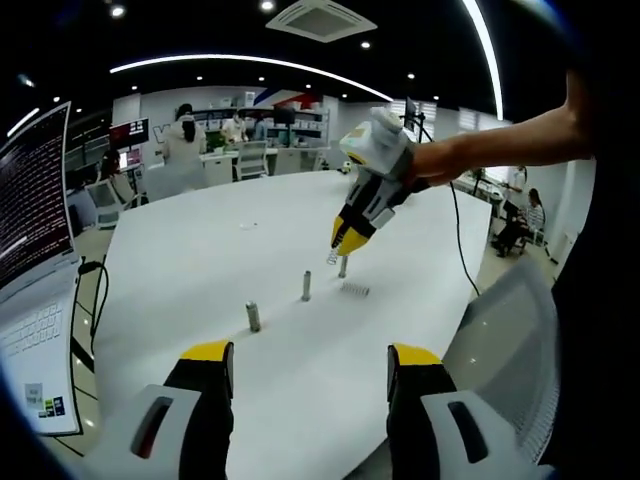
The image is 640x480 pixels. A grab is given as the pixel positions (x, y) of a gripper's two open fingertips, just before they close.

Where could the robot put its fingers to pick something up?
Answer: [[249, 333], [258, 305]]

